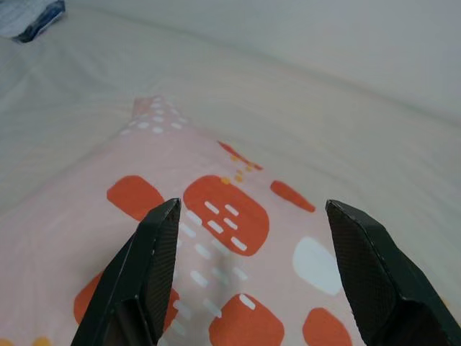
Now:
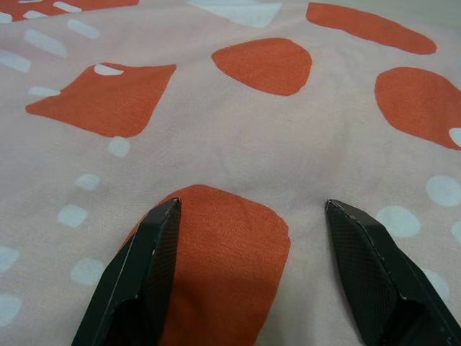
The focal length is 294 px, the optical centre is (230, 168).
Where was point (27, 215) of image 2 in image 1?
out of view
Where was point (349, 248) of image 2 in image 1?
on the gripper
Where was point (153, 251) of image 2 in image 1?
on the gripper
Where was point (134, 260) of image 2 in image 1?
on the gripper
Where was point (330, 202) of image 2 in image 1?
on the gripper
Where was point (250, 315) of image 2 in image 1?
out of view
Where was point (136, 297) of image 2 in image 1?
on the gripper
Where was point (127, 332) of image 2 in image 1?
on the gripper
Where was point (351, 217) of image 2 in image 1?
on the gripper
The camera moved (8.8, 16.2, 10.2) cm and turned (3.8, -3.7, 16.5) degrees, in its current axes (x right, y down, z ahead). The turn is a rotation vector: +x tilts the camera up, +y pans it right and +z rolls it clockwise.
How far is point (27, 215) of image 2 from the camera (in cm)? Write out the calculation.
Same point in image 1: out of view, so can't triangulate
Estimated depth ≈ 9.9 cm
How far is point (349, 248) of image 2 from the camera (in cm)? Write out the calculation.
Same point in image 1: it moves with the camera, so can't triangulate
Estimated depth ≈ 8.7 cm
